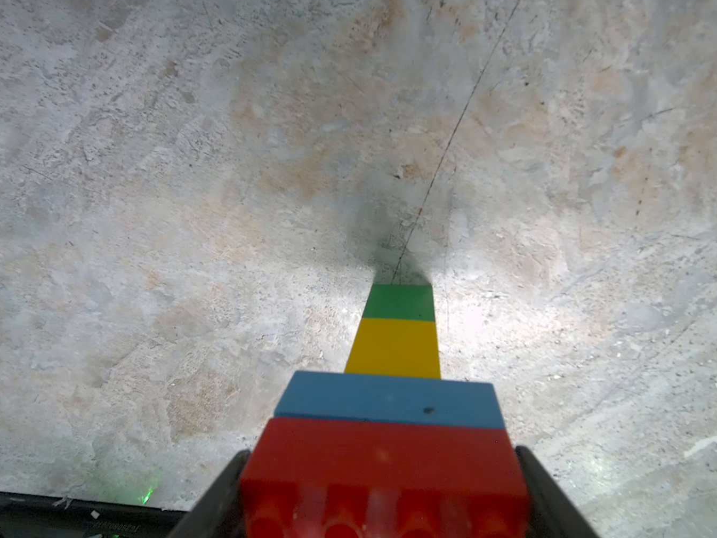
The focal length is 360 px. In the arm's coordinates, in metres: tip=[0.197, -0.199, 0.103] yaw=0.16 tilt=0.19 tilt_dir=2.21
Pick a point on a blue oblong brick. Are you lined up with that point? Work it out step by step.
Blue oblong brick: pixel (323, 395)
Where the gripper would land: (383, 462)
Error right in the image ≈ -0.018 m
Error up in the image ≈ 0.010 m
Image right, in the arm's axes = (cos(yaw), sin(yaw)) = (cos(0.16), sin(0.16)) = (0.987, 0.159)
Image up, in the arm's axes = (-sin(yaw), cos(yaw)) = (-0.159, 0.987)
Move = error right × image right + error up × image up = -0.018 × (0.987, 0.159) + 0.010 × (-0.159, 0.987) = (-0.019, 0.007) m
Goal = tip + move = (0.197, -0.199) + (-0.019, 0.007) = (0.178, -0.192) m
Length of the move = √((-0.019)² + 0.007²) = 0.02025 m
Lined up (within 0.02 m)? 0.02025 ≥ 0.02, so no
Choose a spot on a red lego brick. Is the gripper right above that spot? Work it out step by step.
Red lego brick: pixel (362, 495)
Where the gripper would land: (383, 462)
Error right in the image ≈ -0.003 m
Error up in the image ≈ 0.009 m (measured in the arm's xy plane; from this camera angle, the point appears below the landing spot)
Image right, in the arm's axes = (cos(yaw), sin(yaw)) = (cos(0.16), sin(0.16)) = (0.987, 0.159)
Image up, in the arm's axes = (-sin(yaw), cos(yaw)) = (-0.159, 0.987)
Move = error right × image right + error up × image up = -0.003 × (0.987, 0.159) + 0.009 × (-0.159, 0.987) = (-0.004, 0.008) m
Goal = tip + move = (0.197, -0.199) + (-0.004, 0.008) = (0.193, -0.191) m
Length of the move = √((-0.004)² + 0.008²) = 0.009 m
Lined up (within 0.02 m)? 0.009 < 0.02, so yes
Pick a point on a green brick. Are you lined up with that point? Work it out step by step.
Green brick: pixel (394, 302)
Where the gripper would land: (383, 462)
Error right in the image ≈ -0.002 m
Error up in the image ≈ 0.009 m
Image right, in the arm's axes = (cos(yaw), sin(yaw)) = (cos(0.16), sin(0.16)) = (0.987, 0.159)
Image up, in the arm's axes = (-sin(yaw), cos(yaw)) = (-0.159, 0.987)
Move = error right × image right + error up × image up = -0.002 × (0.987, 0.159) + 0.009 × (-0.159, 0.987) = (-0.003, 0.009) m
Goal = tip + move = (0.197, -0.199) + (-0.003, 0.009) = (0.194, -0.190) m
Length of the move = √((-0.003)² + 0.009²) = 0.009 m
Lined up (within 0.02 m)? 0.009 < 0.02, so yes
